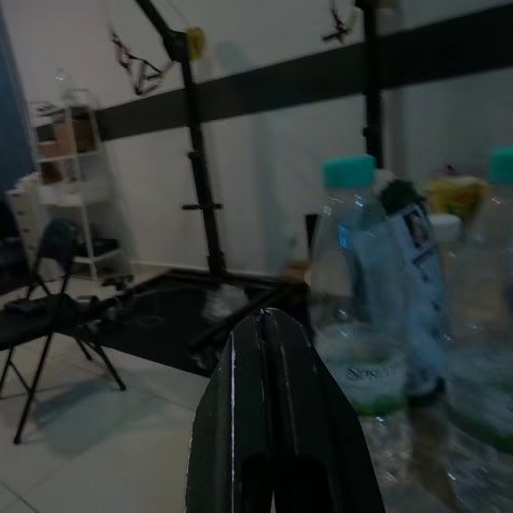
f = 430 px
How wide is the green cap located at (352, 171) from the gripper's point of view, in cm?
About 1.7 centimeters.
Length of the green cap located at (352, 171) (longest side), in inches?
About 1.1 inches.
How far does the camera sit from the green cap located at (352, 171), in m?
About 0.250 meters.
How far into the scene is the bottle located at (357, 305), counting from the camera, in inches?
About 10.2 inches.
